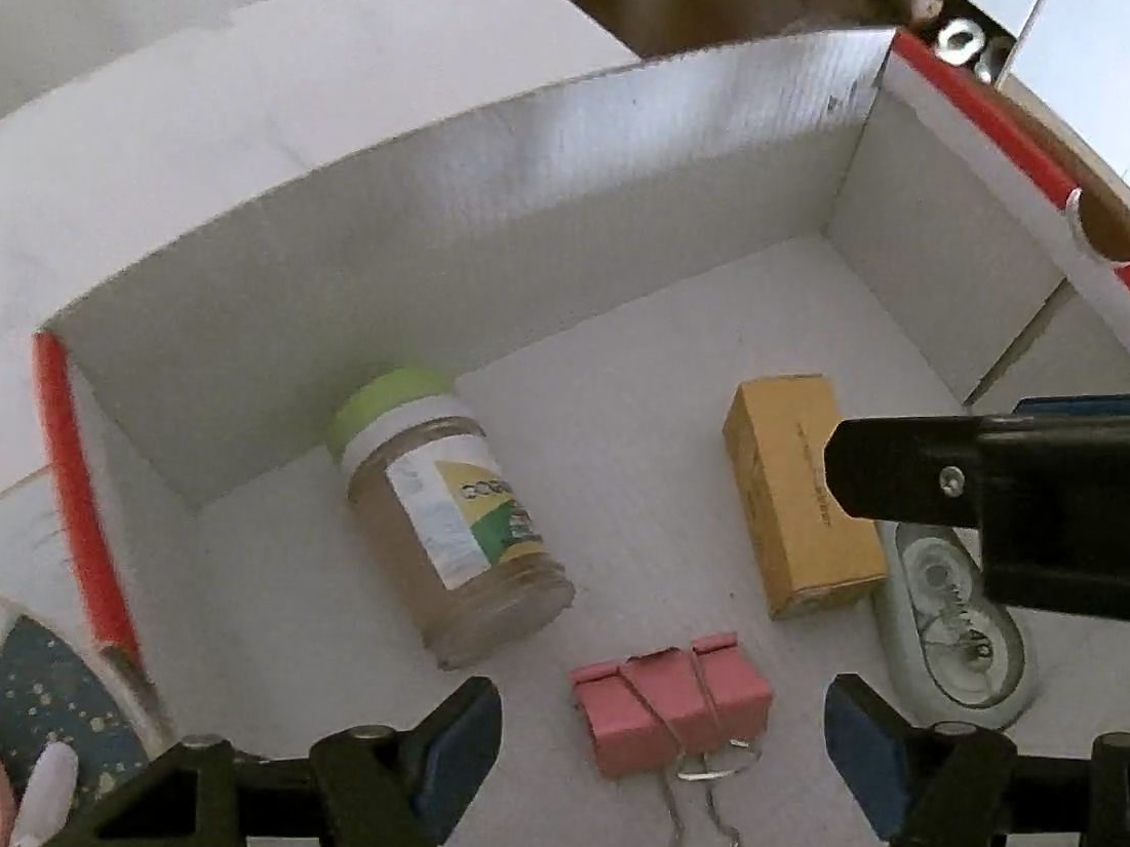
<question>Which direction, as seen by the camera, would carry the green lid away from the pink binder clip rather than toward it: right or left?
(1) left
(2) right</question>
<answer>(1) left</answer>
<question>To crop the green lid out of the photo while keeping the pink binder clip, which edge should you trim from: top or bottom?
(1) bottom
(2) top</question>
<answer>(2) top</answer>
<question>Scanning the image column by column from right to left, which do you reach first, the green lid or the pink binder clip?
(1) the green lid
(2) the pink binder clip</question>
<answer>(2) the pink binder clip</answer>
